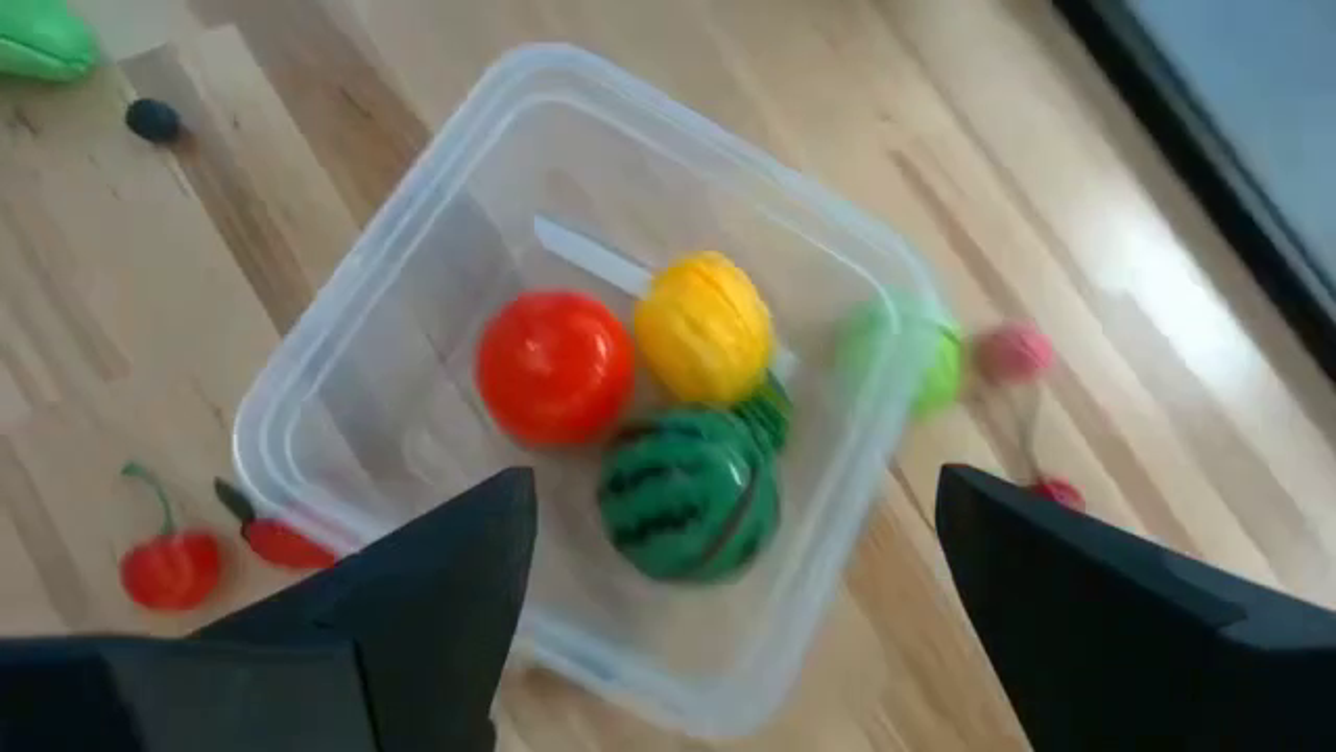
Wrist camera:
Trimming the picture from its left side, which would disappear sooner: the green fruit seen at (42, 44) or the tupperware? The green fruit
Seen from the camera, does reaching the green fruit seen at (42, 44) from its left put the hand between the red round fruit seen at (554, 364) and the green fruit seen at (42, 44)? No
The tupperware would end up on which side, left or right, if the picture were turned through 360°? Left
